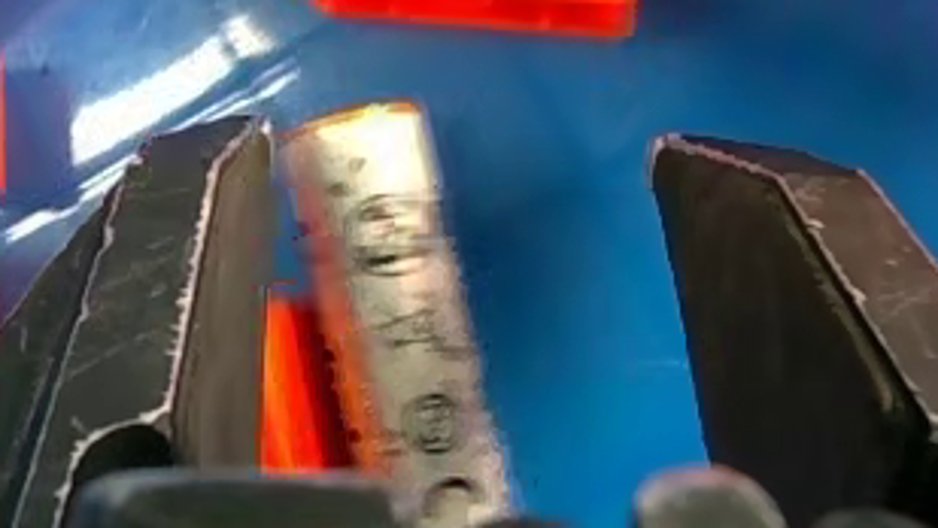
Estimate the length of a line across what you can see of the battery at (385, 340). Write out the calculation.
Actual size ≈ 1.2 cm
Edge pixels: (332, 353), (468, 321)
Size in the image = √((468 − 332)² + (353 − 321)²) = 140 px
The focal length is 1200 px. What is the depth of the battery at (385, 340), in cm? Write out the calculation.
Depth = focal length × actual size / size in the image = 1200 × 1.2 / 140 = 10.3 cm
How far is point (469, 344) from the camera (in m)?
0.10
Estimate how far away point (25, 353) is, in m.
0.07
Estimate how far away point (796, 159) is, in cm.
9.4
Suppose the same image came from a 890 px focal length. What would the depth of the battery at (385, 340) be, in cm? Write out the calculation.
Depth = focal length × actual size / size in the image = 890 × 1.2 / 140 = 7.6 cm
